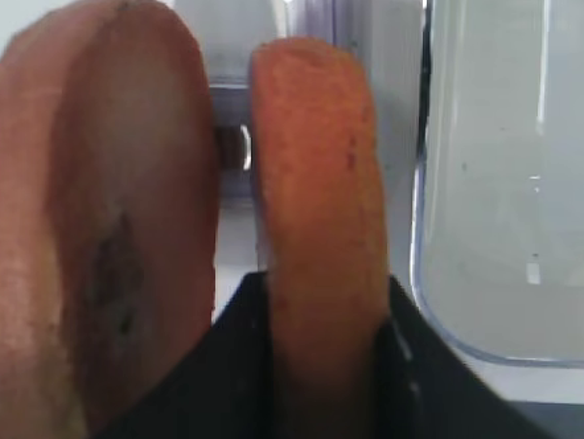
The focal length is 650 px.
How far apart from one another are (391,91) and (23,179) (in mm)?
106

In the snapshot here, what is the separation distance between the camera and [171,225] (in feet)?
0.436

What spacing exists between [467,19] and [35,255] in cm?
11.9

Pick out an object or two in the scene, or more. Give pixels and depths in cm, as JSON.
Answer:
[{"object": "tray", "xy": [554, 127], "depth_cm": 17.0}]

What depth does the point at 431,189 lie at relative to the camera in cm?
18.0

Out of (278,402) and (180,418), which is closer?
(180,418)

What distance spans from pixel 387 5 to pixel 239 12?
3.8cm

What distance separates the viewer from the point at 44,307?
0.091 metres

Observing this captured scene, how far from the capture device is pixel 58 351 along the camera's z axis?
0.306 ft

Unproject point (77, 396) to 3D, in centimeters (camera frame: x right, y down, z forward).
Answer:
(-3.0, 2.5, 9.7)

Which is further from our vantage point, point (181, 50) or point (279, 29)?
point (279, 29)

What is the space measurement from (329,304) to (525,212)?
0.107 metres

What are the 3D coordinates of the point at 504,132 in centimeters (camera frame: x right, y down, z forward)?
(5.7, -2.3, 17.2)

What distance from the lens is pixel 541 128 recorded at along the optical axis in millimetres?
170

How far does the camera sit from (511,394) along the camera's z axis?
0.213m

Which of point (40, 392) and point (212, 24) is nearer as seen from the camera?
point (40, 392)

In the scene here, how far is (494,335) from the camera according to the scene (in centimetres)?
18.4

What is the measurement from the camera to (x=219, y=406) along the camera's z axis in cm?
7.8
